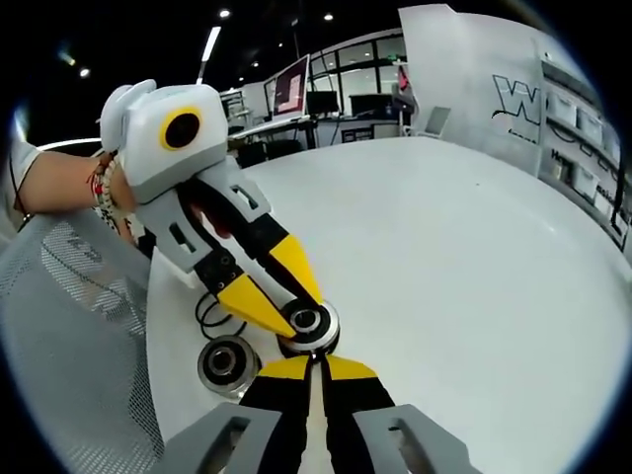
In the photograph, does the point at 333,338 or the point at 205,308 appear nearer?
the point at 333,338

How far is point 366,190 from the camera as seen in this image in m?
0.32

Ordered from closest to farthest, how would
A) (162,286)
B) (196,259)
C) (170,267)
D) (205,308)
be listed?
(196,259) → (205,308) → (162,286) → (170,267)

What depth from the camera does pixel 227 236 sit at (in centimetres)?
16.3

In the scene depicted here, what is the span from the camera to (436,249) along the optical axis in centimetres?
19.4

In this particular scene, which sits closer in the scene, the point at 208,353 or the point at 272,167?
the point at 208,353

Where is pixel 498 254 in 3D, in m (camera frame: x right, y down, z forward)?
(0.209, 0.001, 0.175)

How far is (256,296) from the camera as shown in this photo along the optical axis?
109 millimetres

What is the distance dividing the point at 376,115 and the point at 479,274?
246.5cm

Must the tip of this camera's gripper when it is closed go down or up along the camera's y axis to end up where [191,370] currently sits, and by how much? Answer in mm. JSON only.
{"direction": "down", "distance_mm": 26}

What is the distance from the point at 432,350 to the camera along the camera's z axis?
0.12m

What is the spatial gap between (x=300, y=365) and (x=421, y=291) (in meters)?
0.12

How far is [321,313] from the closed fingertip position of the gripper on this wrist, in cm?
2.4

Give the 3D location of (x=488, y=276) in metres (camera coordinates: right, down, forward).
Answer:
(0.168, 0.023, 0.154)

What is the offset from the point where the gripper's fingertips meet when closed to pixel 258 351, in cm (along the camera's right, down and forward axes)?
(-4.6, 0.7, 0.6)

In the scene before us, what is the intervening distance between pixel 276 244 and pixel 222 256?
0.03 m

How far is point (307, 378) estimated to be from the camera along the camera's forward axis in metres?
0.09

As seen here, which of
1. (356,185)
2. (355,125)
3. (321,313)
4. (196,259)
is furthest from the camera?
(355,125)

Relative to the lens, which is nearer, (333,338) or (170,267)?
(333,338)

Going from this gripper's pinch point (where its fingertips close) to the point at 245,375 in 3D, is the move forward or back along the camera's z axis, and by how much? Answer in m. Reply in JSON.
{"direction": "back", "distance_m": 0.026}

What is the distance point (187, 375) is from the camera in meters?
0.11

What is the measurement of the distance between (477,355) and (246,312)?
157 millimetres

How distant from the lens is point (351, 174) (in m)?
0.39

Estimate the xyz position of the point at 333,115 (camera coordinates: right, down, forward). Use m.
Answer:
(0.209, -1.858, 2.365)

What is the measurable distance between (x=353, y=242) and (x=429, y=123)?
231.3cm

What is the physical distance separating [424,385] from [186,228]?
176 millimetres

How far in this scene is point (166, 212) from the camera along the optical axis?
0.10m
